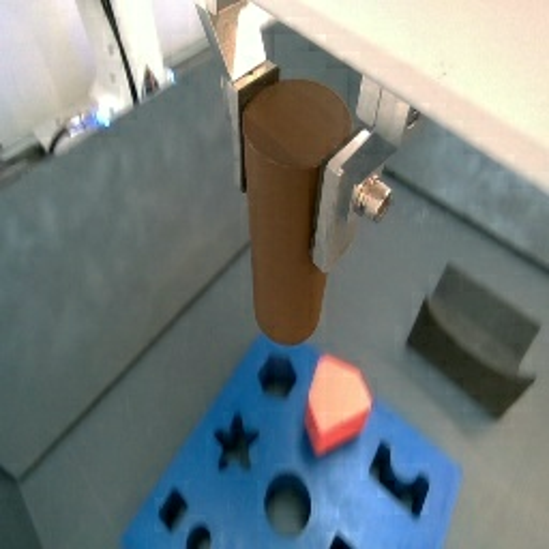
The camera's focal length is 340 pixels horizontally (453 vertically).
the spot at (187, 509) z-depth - 0.34 m
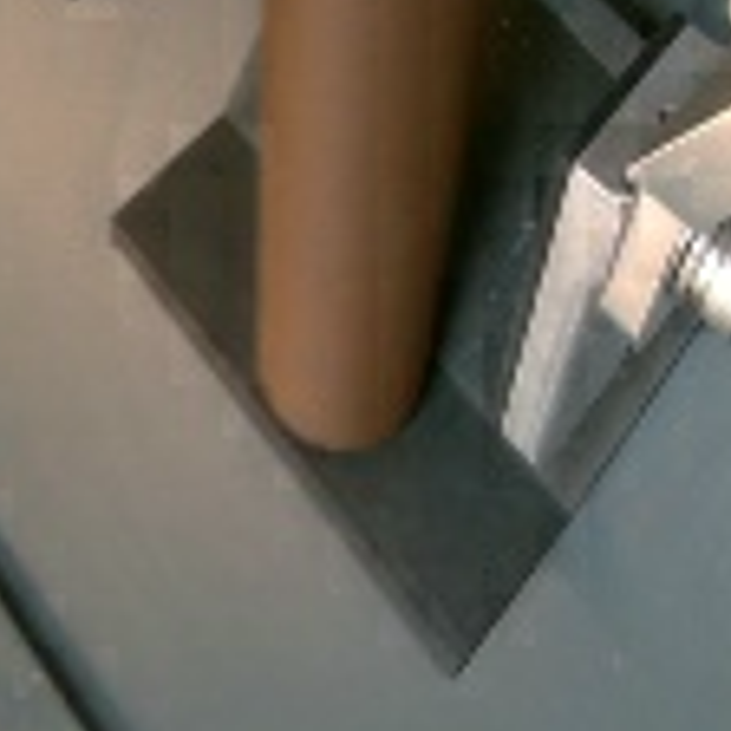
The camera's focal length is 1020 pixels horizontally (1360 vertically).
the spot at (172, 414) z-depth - 0.30 m
